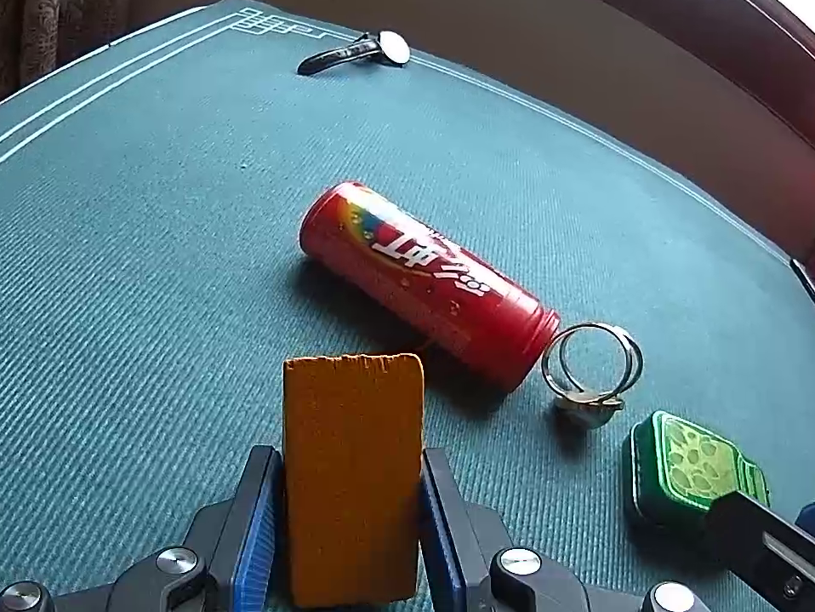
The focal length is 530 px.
the red cylindrical can real-world length - 8.8 cm.
less depth (the green table cloth vs the stiff orange block) - The stiff orange block.
the stiff orange block width (real) - 2.8 cm.
the red cylindrical can grasp width - 3.0 cm.
